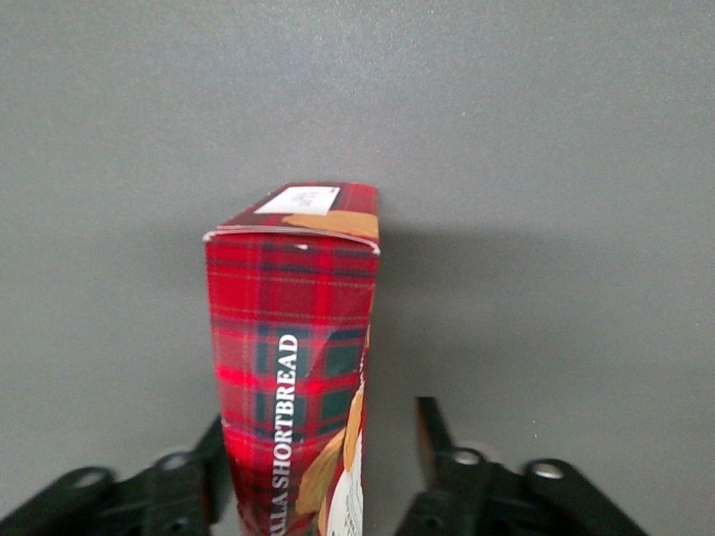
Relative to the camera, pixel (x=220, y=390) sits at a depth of 115 mm.
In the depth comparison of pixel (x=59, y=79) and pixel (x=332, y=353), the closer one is pixel (x=332, y=353).
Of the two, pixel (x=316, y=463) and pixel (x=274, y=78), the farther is pixel (x=274, y=78).
